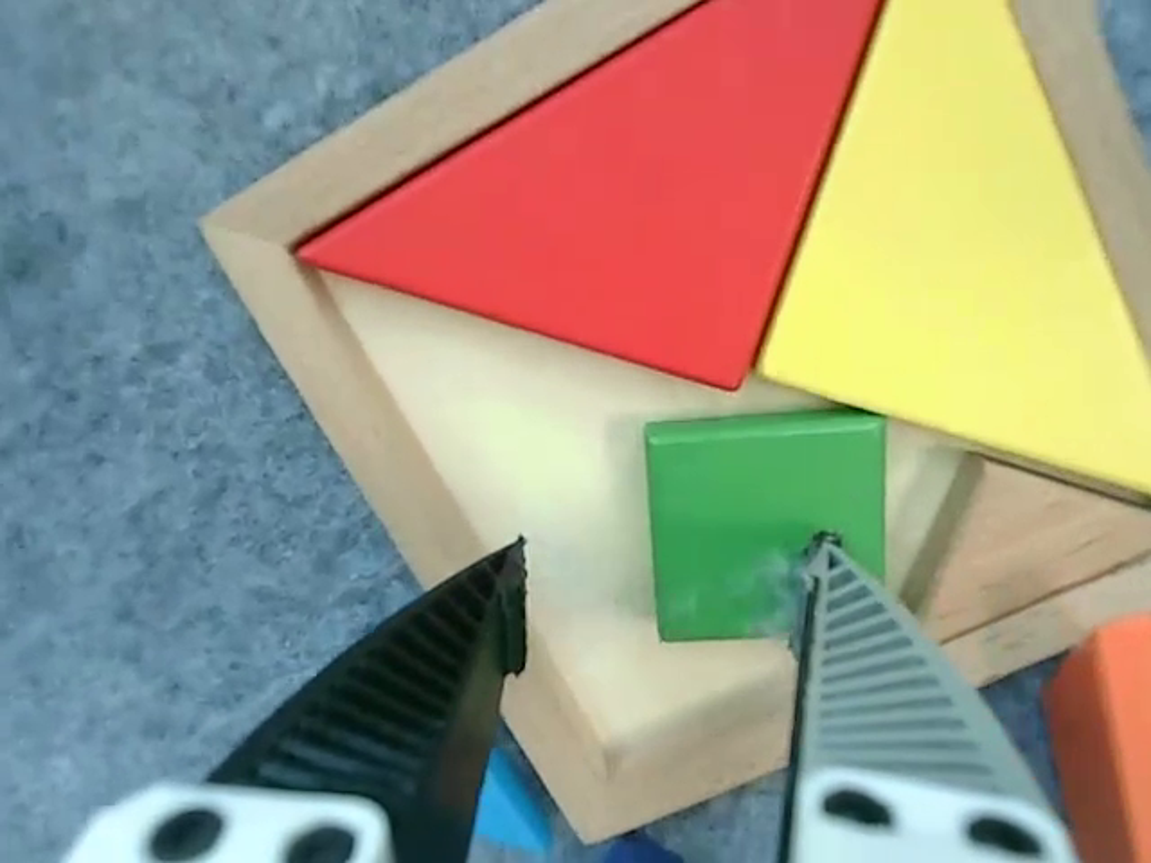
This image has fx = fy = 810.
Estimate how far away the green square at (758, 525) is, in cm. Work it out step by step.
True size ≈ 3.4 cm
Endpoints: (651, 532), (884, 517)
Size in the image = √((884 − 651)² + (532 − 517)²) = 233 px
Depth = focal length × true size / size in the image = 810 × 3.4 / 233 = 11.8 cm
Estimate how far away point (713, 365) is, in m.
0.116
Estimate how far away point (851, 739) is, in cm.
8.2
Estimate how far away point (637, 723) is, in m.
0.135
